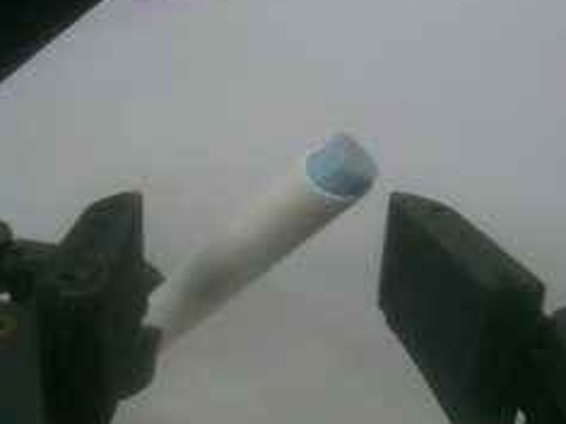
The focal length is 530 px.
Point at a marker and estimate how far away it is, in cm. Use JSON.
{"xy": [275, 227], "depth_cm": 9.9}
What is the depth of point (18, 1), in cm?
101.6
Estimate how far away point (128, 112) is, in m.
0.361
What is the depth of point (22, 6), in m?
1.023
